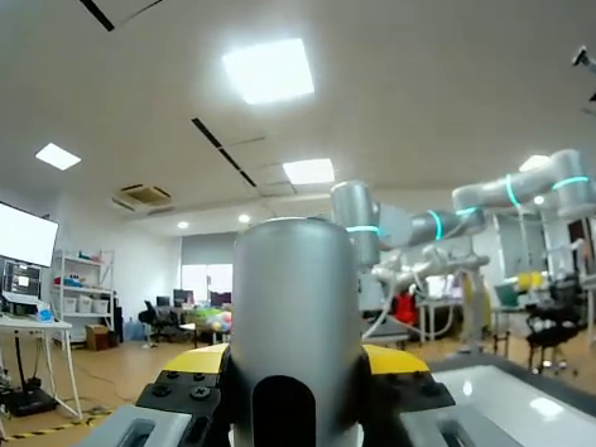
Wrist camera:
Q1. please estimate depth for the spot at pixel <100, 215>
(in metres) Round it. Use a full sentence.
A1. In camera coordinates, the spot at pixel <100, 215> has a depth of 4.2 metres.

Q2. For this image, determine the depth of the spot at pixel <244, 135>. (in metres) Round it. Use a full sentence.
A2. The depth of the spot at pixel <244, 135> is 2.7 metres.

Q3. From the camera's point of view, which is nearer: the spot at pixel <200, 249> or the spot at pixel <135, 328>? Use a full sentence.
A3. Depth-wise, of the spot at pixel <200, 249> and the spot at pixel <135, 328>, the nearer is the spot at pixel <135, 328>.

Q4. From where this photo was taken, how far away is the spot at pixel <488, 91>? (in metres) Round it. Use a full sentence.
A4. The camera depth at the spot at pixel <488, 91> is 1.9 metres.

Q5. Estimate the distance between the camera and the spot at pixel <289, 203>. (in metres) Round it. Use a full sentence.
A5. The range from the camera to the spot at pixel <289, 203> is 4.5 metres.

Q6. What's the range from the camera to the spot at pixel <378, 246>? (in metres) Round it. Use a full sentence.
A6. The distance between the lens and the spot at pixel <378, 246> is 0.6 metres.

